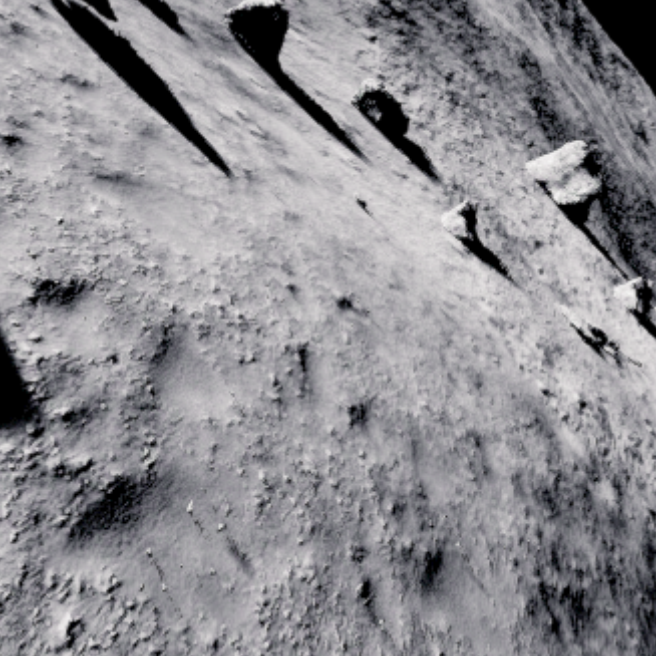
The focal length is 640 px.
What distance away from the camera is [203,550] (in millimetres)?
5368

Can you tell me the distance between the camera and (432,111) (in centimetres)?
4212

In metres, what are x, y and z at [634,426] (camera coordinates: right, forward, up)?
(10.08, 21.80, -3.07)

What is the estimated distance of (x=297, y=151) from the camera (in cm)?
1534

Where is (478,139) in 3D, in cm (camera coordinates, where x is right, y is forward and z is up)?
(1107, 4587, 1402)

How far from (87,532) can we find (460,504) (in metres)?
5.75

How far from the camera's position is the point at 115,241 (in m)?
6.75

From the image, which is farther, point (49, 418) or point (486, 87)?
point (486, 87)

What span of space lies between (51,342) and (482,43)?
245 feet

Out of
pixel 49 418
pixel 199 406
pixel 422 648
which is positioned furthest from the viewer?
pixel 422 648

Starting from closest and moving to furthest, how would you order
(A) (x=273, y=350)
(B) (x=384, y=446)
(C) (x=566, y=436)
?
(A) (x=273, y=350) < (B) (x=384, y=446) < (C) (x=566, y=436)

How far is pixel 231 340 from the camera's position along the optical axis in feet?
23.6

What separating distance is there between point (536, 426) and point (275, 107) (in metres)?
10.7

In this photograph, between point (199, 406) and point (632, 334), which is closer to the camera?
point (199, 406)

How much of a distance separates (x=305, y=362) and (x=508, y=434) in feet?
18.8

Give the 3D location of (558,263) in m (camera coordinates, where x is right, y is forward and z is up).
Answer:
(12.83, 35.64, 3.75)

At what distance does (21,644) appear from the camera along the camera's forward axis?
4.00 m

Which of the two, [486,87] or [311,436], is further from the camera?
[486,87]

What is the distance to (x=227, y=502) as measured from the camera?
19.2 feet

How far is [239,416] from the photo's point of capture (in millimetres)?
6588

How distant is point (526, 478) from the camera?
11594 mm

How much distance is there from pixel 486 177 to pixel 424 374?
104ft

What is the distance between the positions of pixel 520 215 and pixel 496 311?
20.8 meters
